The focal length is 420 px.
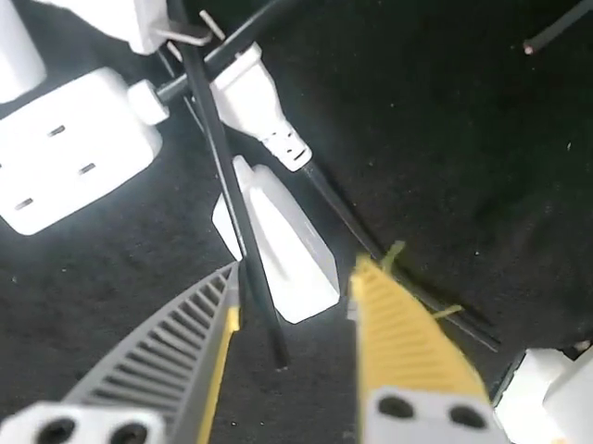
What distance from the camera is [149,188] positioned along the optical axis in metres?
0.15

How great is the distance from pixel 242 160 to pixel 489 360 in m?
0.15

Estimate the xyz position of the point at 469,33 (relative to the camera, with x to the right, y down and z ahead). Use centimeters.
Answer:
(5.7, -5.7, 13.1)

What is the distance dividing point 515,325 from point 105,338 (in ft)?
0.59

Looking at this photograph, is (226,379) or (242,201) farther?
(226,379)

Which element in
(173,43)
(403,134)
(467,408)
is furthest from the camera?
(403,134)

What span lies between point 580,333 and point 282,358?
0.15m

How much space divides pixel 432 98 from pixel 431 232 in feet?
0.17

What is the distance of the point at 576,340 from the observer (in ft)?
0.65

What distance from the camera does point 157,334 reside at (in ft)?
0.31

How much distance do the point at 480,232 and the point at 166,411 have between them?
0.13 meters

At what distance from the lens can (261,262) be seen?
0.428 feet

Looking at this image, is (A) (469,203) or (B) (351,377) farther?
(B) (351,377)

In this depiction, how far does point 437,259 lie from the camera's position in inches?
6.67

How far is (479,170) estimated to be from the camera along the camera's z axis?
153mm

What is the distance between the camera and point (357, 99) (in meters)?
0.14

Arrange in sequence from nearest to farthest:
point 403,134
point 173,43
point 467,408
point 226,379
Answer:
point 467,408 < point 173,43 < point 403,134 < point 226,379

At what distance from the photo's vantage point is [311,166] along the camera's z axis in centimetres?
14.5

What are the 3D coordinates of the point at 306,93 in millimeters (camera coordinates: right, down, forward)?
(7, -39, 135)

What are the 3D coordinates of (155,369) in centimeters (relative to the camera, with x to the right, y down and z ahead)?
(-2.7, 3.1, 8.6)

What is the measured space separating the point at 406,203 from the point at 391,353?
0.08 meters

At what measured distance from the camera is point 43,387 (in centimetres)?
18.9

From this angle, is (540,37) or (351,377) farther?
(351,377)
